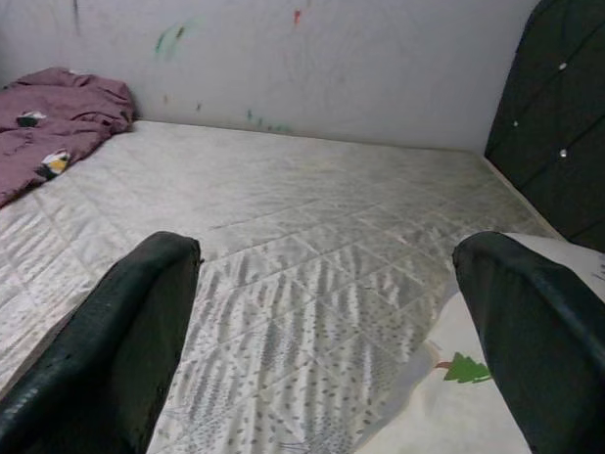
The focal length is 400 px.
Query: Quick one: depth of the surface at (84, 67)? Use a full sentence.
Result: Measured from the camera, the surface at (84, 67) is 52.3 in away.
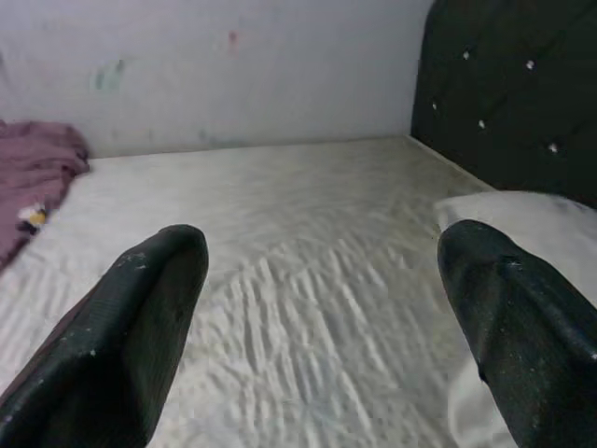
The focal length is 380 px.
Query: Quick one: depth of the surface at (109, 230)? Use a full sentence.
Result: Measured from the camera, the surface at (109, 230) is 36.2 in away.
